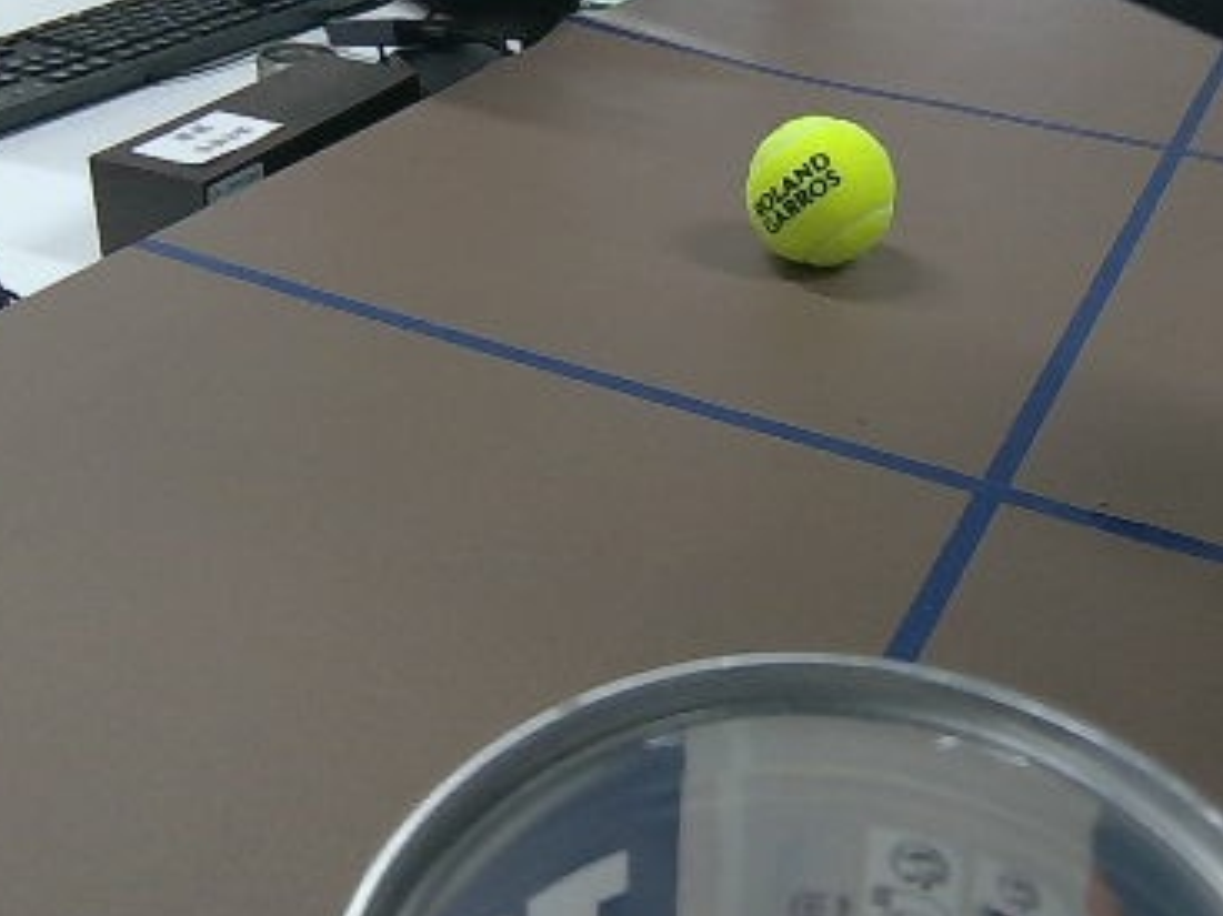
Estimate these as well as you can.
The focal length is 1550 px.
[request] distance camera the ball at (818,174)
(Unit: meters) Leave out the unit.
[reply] 0.685
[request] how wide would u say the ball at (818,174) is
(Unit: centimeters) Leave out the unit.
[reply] 6.6
